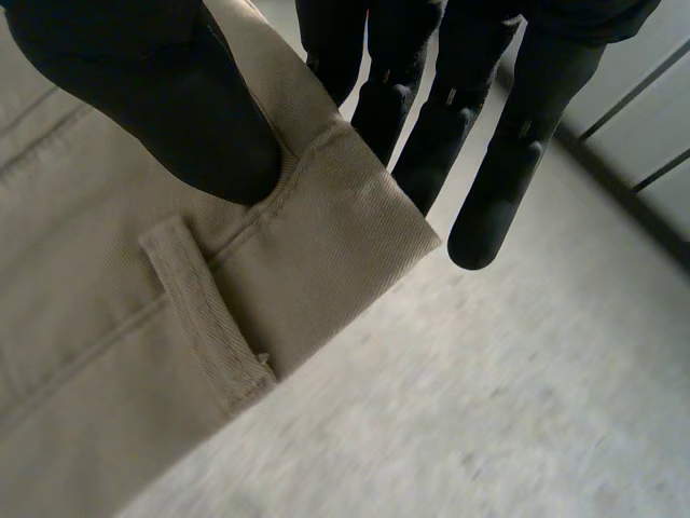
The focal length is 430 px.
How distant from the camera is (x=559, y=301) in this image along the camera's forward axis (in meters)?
0.77

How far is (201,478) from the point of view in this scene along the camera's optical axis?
0.49 metres

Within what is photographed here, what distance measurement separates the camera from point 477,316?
2.325 feet

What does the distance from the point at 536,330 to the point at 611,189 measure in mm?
438

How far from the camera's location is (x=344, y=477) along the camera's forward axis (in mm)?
541

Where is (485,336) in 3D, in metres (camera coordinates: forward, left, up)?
(0.696, -0.237, -0.132)

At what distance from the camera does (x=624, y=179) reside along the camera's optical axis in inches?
36.43

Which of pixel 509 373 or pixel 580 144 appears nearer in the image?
pixel 509 373

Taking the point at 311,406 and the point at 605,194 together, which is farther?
the point at 605,194

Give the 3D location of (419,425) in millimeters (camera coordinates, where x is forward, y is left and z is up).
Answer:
(599, -111, -241)

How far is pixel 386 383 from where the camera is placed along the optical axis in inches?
24.16

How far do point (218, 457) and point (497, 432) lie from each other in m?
0.40

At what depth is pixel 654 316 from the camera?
0.82 m

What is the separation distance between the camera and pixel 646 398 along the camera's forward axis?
0.73 m

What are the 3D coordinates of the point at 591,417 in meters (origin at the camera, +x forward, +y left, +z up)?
(0.682, -0.405, -0.262)

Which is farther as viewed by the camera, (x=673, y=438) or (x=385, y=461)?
(x=673, y=438)

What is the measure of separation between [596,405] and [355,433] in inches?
16.60

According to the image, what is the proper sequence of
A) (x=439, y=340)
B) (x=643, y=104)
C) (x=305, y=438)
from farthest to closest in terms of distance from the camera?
(x=643, y=104) → (x=439, y=340) → (x=305, y=438)

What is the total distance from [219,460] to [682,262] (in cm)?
101.4

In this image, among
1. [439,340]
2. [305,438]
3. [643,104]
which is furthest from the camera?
[643,104]

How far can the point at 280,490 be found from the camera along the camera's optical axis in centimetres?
51.3

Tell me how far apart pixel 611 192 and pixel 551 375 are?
0.51 m

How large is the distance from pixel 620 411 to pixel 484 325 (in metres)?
0.27
